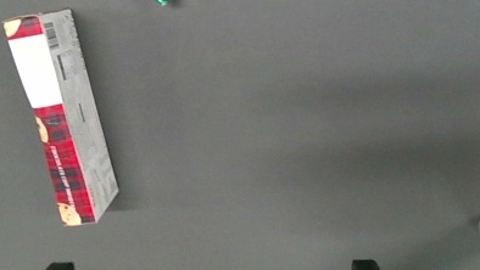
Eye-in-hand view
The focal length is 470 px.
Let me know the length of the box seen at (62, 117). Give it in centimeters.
About 23.5 cm, I think.
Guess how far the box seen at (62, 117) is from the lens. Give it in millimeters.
About 501 mm from the camera.
